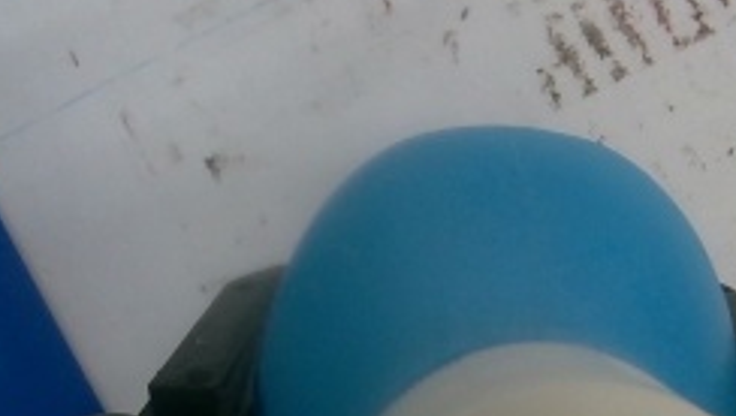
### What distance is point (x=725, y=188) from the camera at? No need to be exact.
22 centimeters.

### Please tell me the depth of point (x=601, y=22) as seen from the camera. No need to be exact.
22 centimeters.

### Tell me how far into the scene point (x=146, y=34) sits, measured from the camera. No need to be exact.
23 centimeters.

